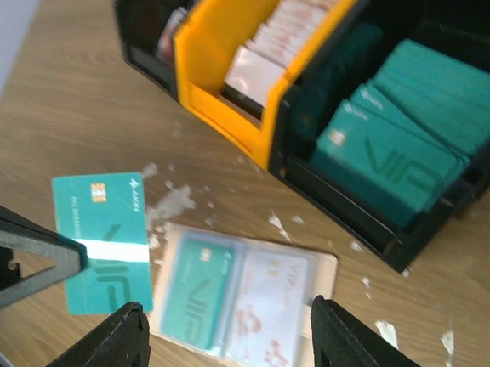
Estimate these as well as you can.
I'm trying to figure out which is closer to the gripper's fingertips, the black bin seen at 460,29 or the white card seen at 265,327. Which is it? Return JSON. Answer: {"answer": "white card"}
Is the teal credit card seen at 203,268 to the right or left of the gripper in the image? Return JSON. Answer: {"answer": "left"}
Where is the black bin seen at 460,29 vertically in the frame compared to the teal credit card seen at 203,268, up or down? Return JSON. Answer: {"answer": "up"}
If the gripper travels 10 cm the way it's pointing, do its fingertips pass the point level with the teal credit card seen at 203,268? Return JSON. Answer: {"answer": false}
